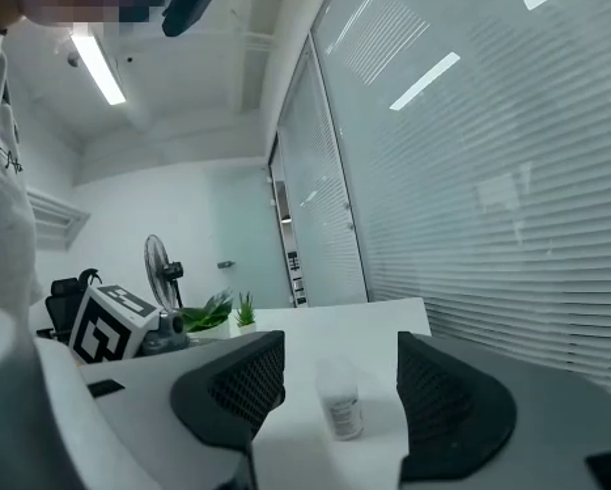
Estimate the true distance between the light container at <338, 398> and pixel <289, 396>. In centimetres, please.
Straight line: 14.2 cm.
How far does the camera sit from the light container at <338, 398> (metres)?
Approximately 0.183 m.
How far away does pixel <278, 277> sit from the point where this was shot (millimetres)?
Estimated at 2697 mm.
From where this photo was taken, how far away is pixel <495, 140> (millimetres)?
About 264 mm from the camera.
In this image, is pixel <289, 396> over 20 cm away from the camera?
yes
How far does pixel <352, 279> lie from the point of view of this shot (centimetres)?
Its depth is about 95.3 cm.
